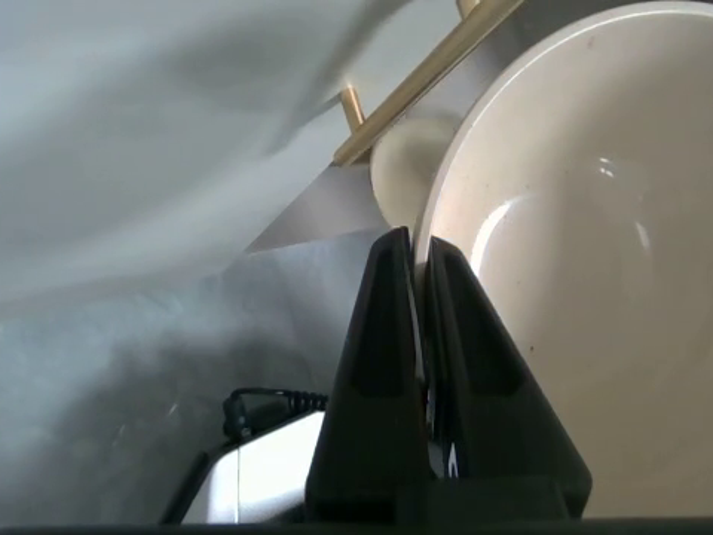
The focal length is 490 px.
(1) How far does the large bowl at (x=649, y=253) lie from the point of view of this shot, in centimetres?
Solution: 15.6
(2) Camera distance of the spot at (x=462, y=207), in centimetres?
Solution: 13.6
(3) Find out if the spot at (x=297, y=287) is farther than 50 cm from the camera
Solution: yes
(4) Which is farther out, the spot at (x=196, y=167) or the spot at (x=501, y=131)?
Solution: spot at (x=196, y=167)
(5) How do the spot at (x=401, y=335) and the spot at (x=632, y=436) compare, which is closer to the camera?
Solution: spot at (x=401, y=335)
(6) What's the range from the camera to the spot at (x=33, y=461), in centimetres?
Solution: 62.7
